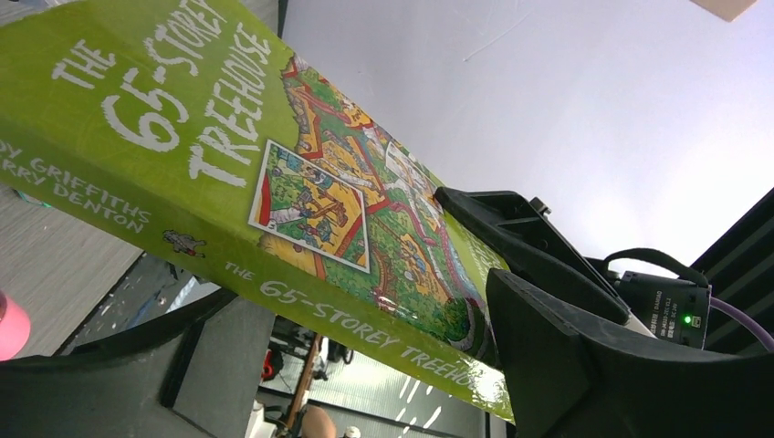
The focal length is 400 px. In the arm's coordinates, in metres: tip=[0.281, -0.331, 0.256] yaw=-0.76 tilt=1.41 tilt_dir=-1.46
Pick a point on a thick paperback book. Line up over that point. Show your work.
Thick paperback book: at (301, 192)
Going straight down, the gripper lands at: (378, 268)
Error right in the image ≈ 0.021 m (measured in the arm's xy plane; from this camera angle, the point appears left of the landing spot)
Error up in the image ≈ 0.033 m
Image right, in the arm's axes = (cos(yaw), sin(yaw)) = (cos(-0.76), sin(-0.76)) = (0.725, -0.689)
Image up, in the arm's axes = (-sin(yaw), cos(yaw)) = (0.689, 0.725)
Move = error right × image right + error up × image up = 0.021 × (0.725, -0.689) + 0.033 × (0.689, 0.725) = (0.038, 0.009) m
Target = tip + move = (0.281, -0.331) + (0.038, 0.009) = (0.319, -0.322) m
Distance to move = √(0.038² + 0.009²) = 0.039 m
Lined up to begin with (within 0.02 m)? 0.039 ≥ 0.02, so no
